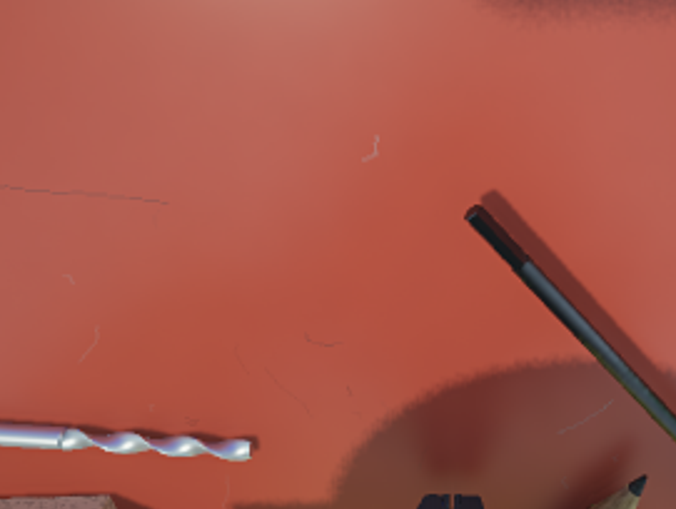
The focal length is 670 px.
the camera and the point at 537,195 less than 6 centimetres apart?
No
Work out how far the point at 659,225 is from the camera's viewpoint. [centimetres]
It's about 8.5 centimetres away.
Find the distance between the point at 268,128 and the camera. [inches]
3.5 inches or so.
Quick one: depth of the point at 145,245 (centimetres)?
Depth: 10.3 centimetres.
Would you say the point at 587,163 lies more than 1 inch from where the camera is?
Yes
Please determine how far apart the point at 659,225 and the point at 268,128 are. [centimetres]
About 5.3 centimetres, straight-line.
